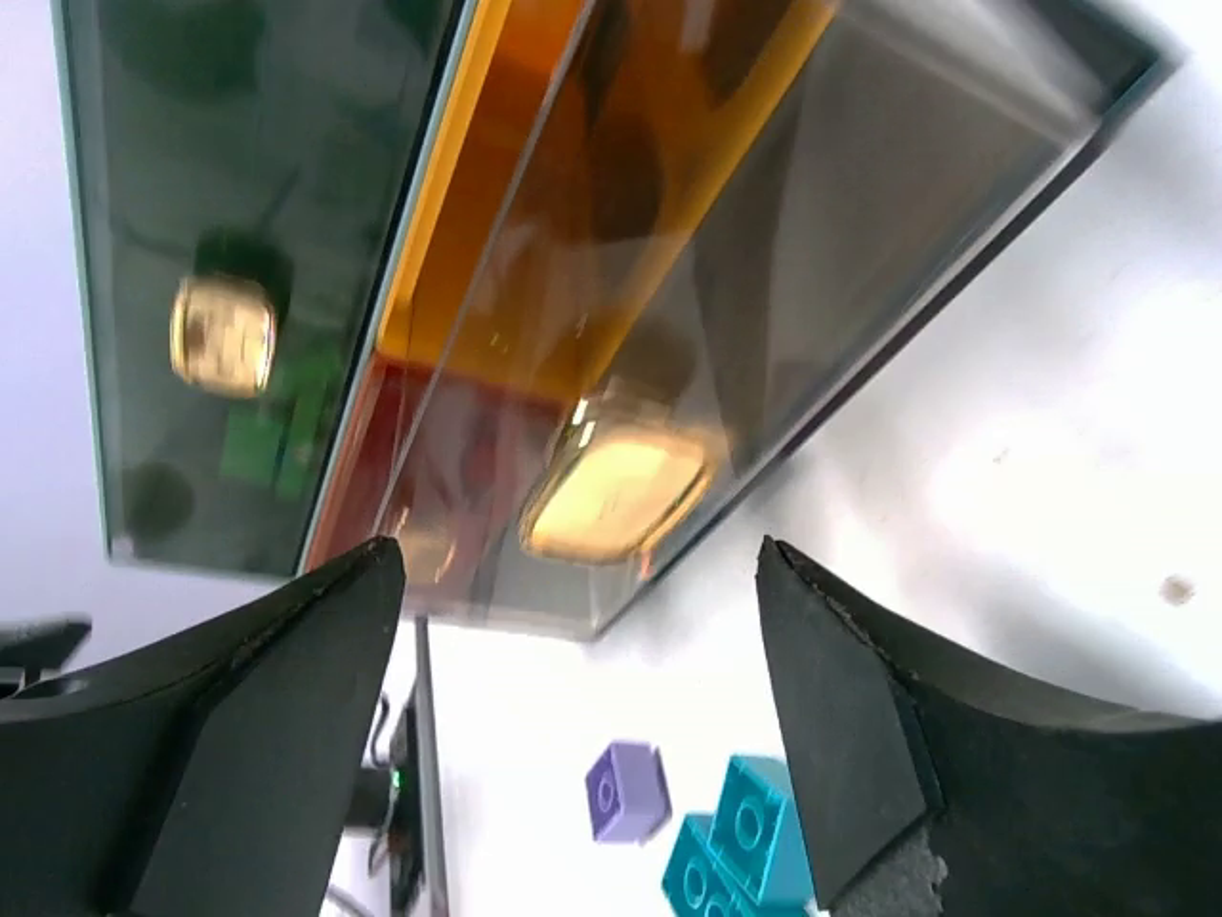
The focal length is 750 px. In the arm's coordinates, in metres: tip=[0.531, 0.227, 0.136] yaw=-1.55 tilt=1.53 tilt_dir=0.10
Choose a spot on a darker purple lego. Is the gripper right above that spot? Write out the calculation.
Darker purple lego: at (625, 782)
Where the gripper would land: (979, 650)
Offset right in the image ≈ -0.169 m
Offset up in the image ≈ -0.003 m
Image right, in the arm's axes = (cos(yaw), sin(yaw)) = (cos(-1.55), sin(-1.55)) = (0.021, -1.000)
Image up, in the arm's axes = (-sin(yaw), cos(yaw)) = (1.000, 0.021)
Move = offset right × image right + offset up × image up = -0.169 × (0.021, -1.000) + (-0.003) × (1.000, 0.021) = (-0.007, 0.169) m
Goal = tip + move = (0.531, 0.227) + (-0.007, 0.169) = (0.524, 0.396) m
Distance to move = √((-0.007)² + 0.169²) = 0.169 m
Lined up (within 0.02 m)? 0.169 ≥ 0.02, so no
